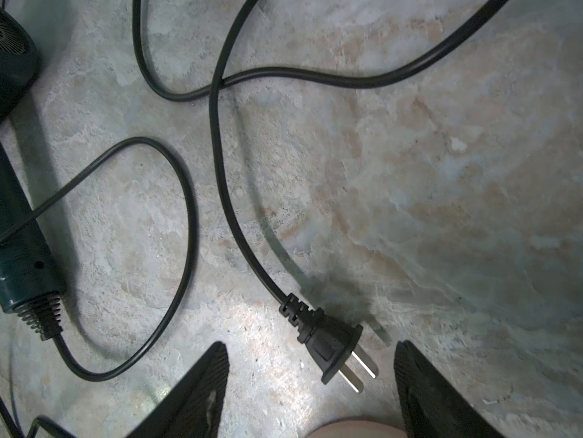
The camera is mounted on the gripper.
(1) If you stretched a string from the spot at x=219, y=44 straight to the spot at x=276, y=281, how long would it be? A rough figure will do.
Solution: 15 cm
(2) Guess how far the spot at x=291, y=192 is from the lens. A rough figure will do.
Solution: 14 cm
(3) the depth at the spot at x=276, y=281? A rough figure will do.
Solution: 15 cm
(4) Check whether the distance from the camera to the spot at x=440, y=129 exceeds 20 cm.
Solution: no
